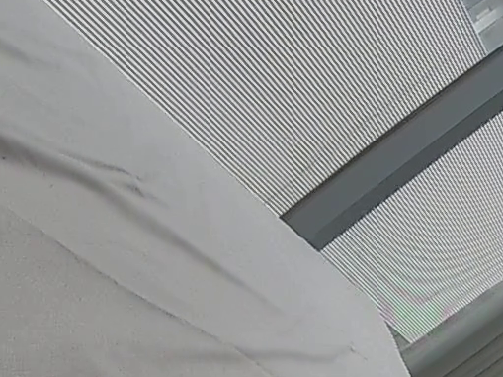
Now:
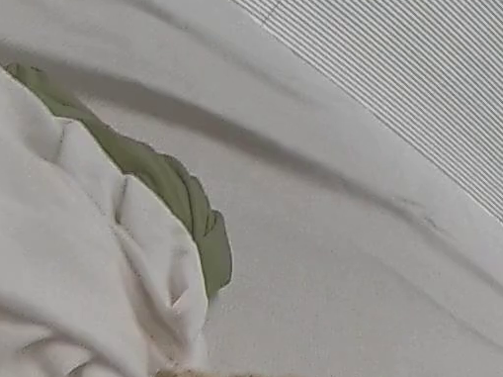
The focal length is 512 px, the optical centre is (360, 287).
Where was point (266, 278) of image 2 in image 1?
out of view
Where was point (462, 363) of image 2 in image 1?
[113, 328]
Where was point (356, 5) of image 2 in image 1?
out of view
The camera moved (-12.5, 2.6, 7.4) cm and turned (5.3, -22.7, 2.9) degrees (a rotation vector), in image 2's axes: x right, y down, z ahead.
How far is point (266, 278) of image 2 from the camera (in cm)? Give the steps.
Same point in image 1: out of view, so can't triangulate
Depth ≈ 31.4 cm
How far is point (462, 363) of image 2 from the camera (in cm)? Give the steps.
Same point in image 1: (113, 328)
Lens distortion: too large to triangulate
Depth ≈ 42.6 cm
